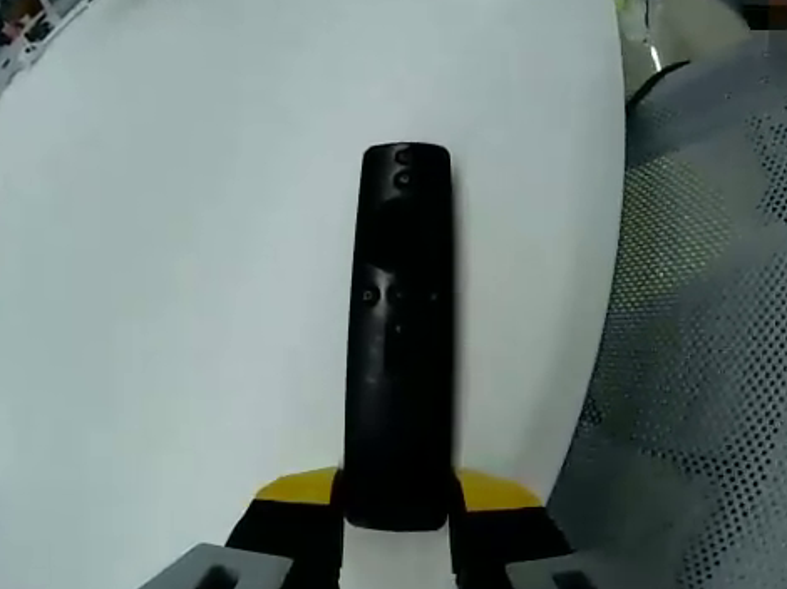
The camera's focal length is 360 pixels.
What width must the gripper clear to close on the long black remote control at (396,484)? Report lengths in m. 0.035m
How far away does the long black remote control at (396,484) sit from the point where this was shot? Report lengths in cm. 10.4cm
